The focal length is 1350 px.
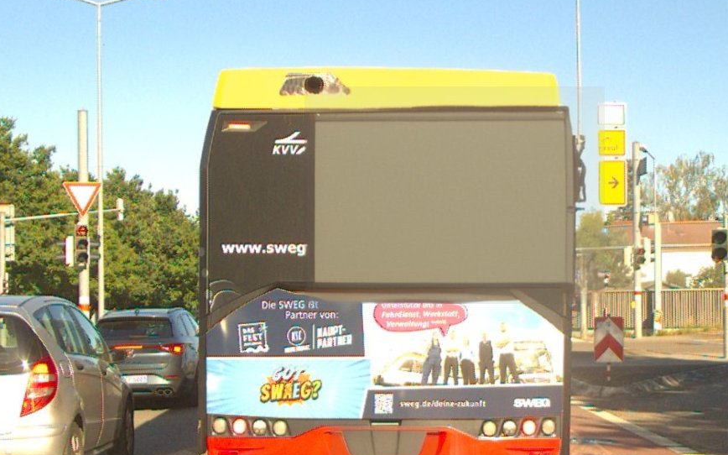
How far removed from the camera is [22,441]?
10.2m

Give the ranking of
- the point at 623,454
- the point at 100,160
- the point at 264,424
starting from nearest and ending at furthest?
the point at 264,424 → the point at 623,454 → the point at 100,160

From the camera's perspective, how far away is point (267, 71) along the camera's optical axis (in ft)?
30.3

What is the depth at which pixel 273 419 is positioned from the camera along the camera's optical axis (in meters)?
8.98

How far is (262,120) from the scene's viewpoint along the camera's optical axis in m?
9.03

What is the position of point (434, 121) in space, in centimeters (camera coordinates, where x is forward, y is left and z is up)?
(908, -47, 68)

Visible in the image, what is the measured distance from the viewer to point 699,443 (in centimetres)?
1495

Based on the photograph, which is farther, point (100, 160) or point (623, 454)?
point (100, 160)

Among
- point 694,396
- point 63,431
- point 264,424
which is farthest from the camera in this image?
point 694,396

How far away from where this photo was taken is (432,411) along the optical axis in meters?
8.99

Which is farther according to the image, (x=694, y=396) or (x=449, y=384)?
(x=694, y=396)

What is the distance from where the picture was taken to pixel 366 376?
29.5 ft

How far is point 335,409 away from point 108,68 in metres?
22.1

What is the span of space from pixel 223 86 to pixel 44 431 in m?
2.99

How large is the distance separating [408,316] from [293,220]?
104cm

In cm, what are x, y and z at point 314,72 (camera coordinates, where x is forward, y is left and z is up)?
(922, 34, 99)

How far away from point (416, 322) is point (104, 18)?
25522 mm

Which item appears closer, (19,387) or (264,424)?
(264,424)

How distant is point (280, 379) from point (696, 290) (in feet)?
192

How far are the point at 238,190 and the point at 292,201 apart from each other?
0.37m

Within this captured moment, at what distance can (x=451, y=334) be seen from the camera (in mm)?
9039

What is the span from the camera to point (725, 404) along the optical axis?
66.3ft

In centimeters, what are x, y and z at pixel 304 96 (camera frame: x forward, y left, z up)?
(915, 40, 84)
